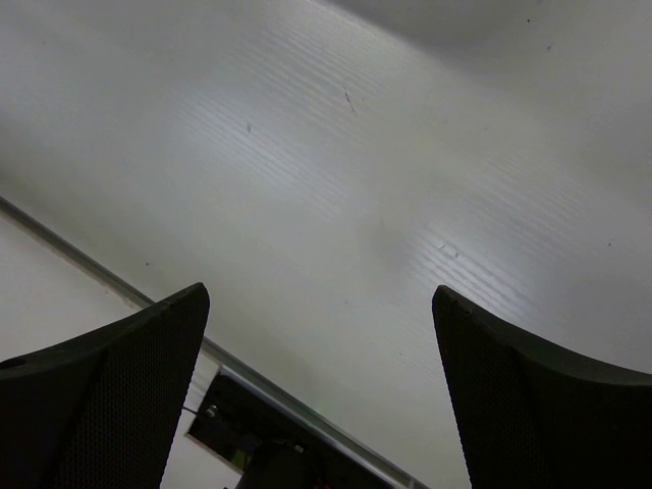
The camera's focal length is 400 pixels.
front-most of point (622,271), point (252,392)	Point (622,271).
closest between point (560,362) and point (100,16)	Point (560,362).
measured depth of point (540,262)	23.9 cm.
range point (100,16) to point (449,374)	31.2 cm.
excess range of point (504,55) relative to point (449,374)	7.9 cm.
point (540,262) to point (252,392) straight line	26.7 cm.
